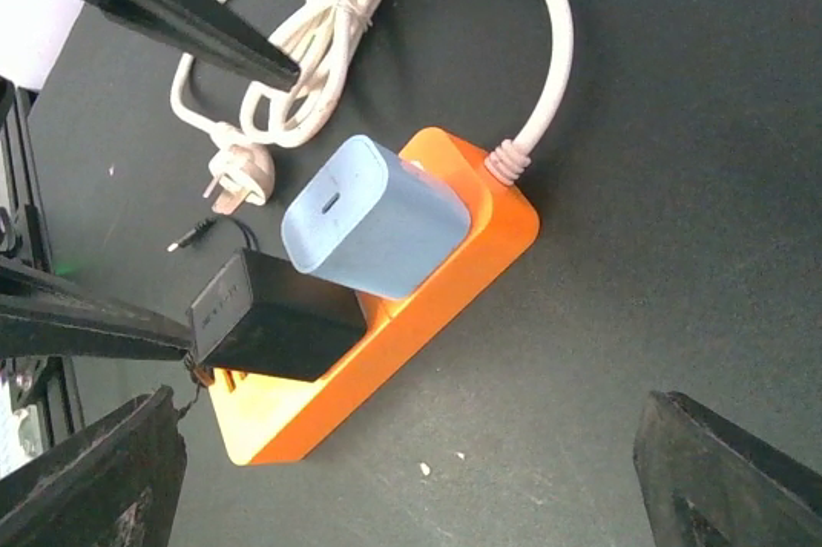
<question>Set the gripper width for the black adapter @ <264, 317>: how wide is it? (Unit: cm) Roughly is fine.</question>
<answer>4 cm or so.</answer>
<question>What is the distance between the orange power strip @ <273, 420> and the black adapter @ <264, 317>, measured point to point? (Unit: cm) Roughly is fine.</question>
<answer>Best guess: 7 cm.</answer>
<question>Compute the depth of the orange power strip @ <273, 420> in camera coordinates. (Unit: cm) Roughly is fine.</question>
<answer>The camera is 23 cm from the orange power strip @ <273, 420>.</answer>
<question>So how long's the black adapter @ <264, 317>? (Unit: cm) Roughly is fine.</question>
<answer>6 cm.</answer>
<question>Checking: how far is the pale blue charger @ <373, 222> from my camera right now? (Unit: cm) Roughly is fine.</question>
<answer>About 17 cm from the camera.</answer>
